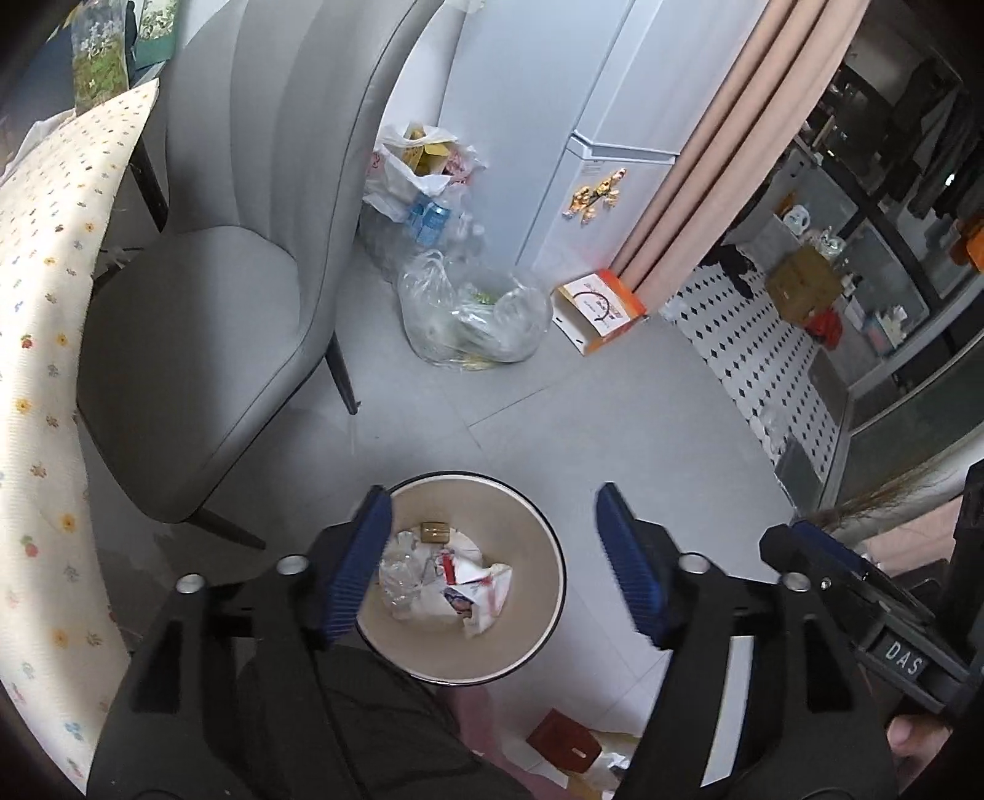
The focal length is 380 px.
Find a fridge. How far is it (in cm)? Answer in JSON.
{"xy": [565, 95], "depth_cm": 59.0}
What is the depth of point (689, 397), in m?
1.18
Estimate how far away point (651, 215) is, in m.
1.01
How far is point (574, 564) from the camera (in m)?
0.82
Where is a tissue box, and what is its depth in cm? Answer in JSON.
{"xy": [596, 309], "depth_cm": 108.2}
